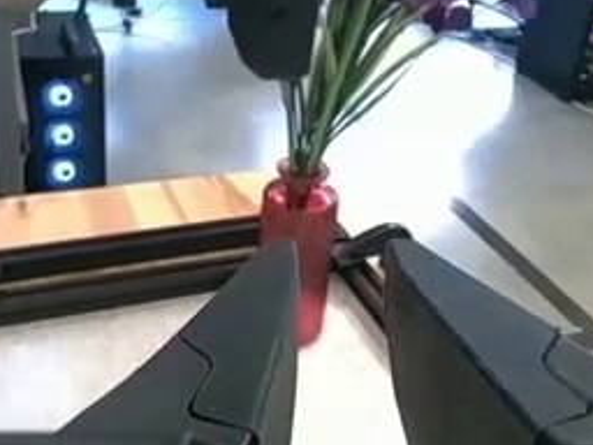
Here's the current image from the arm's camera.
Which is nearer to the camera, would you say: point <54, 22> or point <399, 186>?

point <54, 22>

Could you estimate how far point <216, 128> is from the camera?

2.85m

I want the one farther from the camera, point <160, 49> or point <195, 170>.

point <160, 49>

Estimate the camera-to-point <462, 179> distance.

2.70m

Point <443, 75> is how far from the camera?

3.64m

